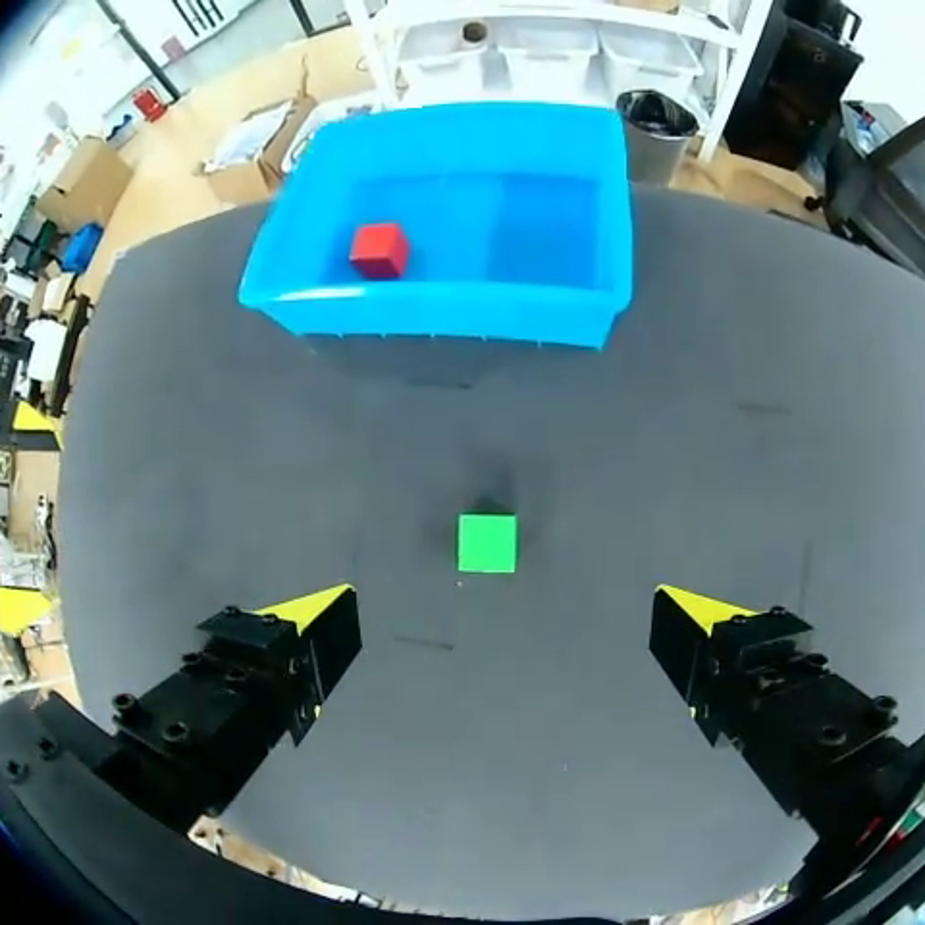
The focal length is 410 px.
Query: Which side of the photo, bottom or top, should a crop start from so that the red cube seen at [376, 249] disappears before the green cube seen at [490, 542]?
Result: top
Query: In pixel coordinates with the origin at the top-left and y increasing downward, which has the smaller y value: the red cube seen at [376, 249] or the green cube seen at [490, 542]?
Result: the red cube
